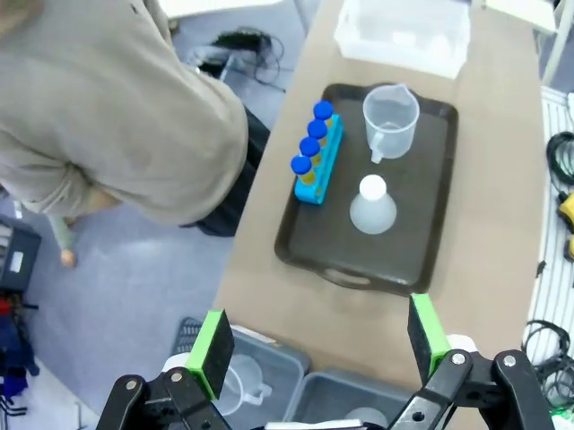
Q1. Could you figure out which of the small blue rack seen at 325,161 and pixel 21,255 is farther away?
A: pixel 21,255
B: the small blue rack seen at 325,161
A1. A: pixel 21,255

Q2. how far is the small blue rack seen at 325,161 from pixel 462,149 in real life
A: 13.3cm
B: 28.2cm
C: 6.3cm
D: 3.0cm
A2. B: 28.2cm

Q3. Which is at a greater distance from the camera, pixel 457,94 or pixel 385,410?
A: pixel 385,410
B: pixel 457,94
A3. B: pixel 457,94

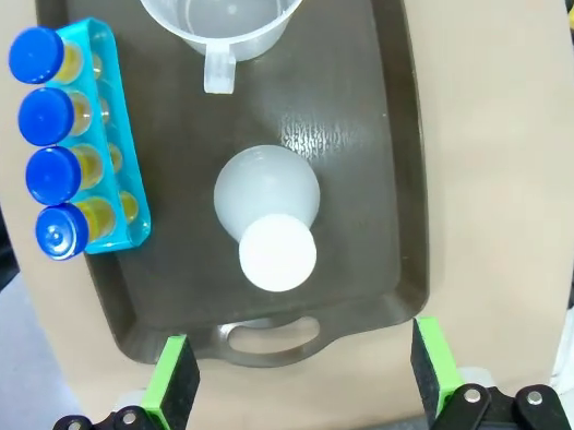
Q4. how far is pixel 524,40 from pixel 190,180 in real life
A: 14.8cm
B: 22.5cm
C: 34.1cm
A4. C: 34.1cm

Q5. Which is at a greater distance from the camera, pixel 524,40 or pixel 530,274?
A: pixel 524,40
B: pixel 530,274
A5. B: pixel 530,274

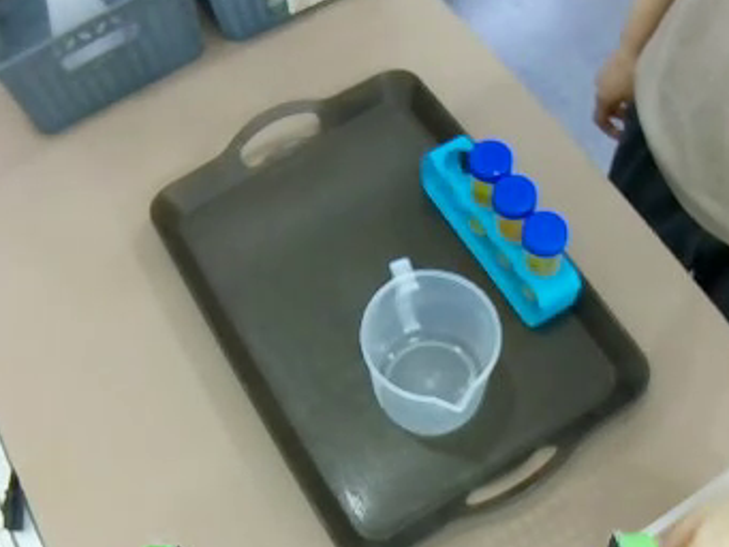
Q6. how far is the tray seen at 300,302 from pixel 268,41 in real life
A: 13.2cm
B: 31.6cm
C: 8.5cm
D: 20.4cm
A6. B: 31.6cm

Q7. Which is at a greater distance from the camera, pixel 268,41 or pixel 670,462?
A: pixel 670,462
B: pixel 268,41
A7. B: pixel 268,41

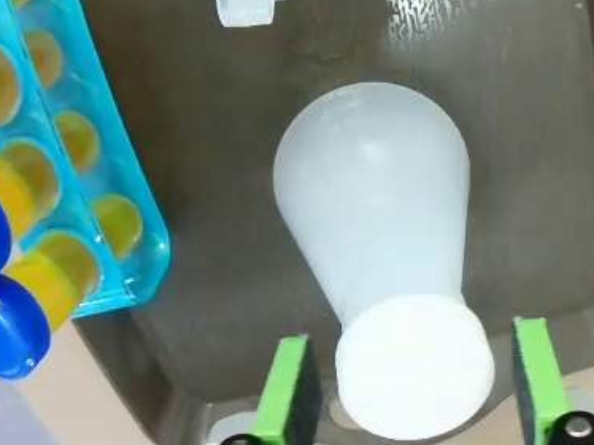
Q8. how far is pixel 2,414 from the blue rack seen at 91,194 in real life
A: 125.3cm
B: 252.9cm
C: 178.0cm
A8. C: 178.0cm

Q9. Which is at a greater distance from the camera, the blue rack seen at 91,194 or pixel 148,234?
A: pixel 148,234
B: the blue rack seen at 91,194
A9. A: pixel 148,234

